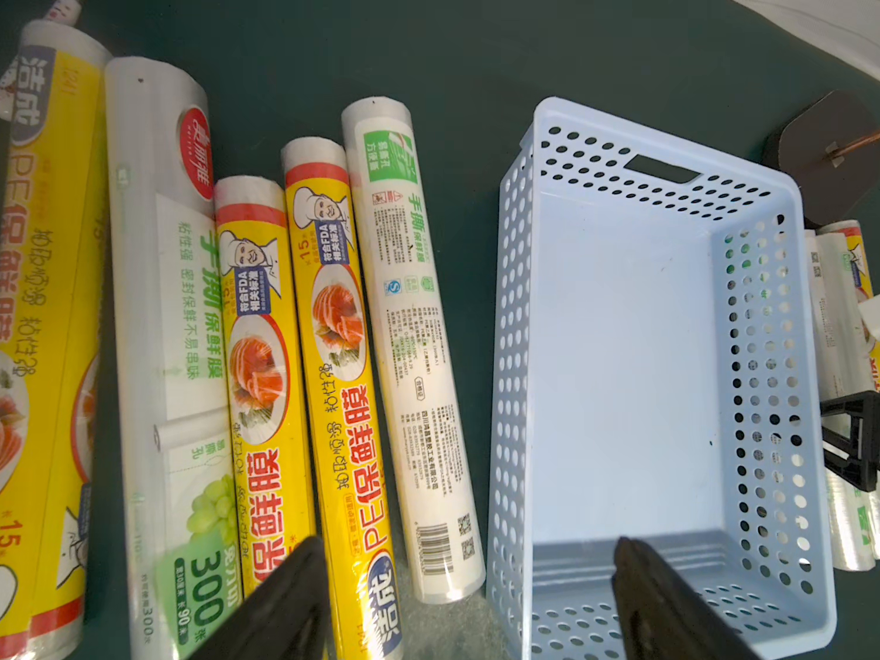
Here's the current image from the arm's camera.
### The basket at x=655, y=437 vs the white roll at x=390, y=208, closer to tool tip?
white roll

